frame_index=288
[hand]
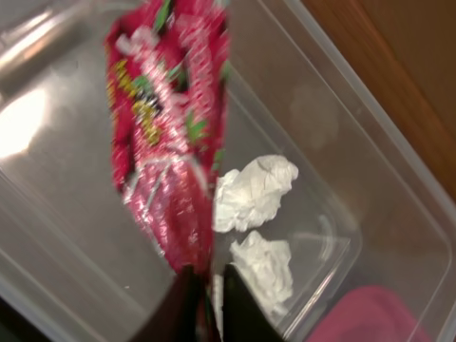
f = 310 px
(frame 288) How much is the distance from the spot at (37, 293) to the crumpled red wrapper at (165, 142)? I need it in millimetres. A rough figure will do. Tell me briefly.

They're about 171mm apart.

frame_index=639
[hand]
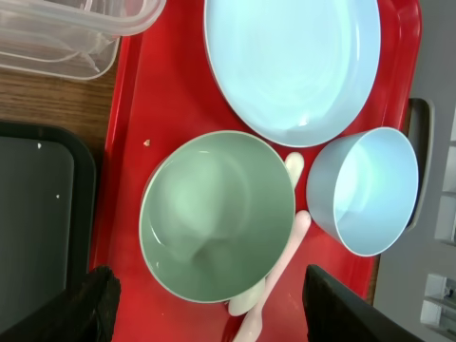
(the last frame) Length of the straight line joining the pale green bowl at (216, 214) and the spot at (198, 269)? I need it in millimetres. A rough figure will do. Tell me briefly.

It's about 47mm.

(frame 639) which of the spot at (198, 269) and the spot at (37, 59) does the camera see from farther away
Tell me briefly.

It would be the spot at (198, 269).

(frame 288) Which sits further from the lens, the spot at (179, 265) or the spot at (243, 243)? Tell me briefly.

Farther: the spot at (243, 243)

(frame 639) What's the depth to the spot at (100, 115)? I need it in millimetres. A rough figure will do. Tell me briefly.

It's roughly 208mm from the lens.

